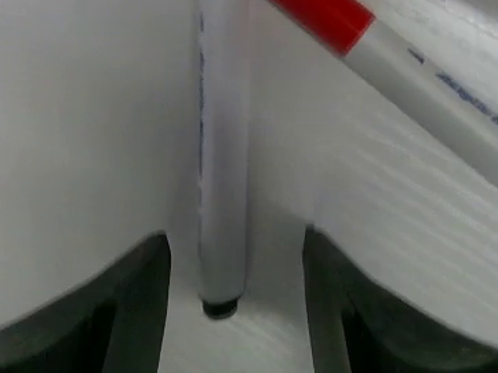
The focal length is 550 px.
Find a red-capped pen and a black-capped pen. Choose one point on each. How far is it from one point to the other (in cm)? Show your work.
Red-capped pen: pixel (460, 120), depth ≈ 13.5 cm
Black-capped pen: pixel (222, 113), depth ≈ 14.2 cm
Difference across the image ≈ 5.9 cm
Depth difference = 14.2 - 13.5 = 0.7 cm
Straight-line distance = sqrt(difference across the image^2 + depth difference^2) = sqrt(5.9^2 + 0.7^2) = 5.9 cm
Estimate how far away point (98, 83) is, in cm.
14.9
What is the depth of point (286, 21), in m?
0.139
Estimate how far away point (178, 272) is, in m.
0.158
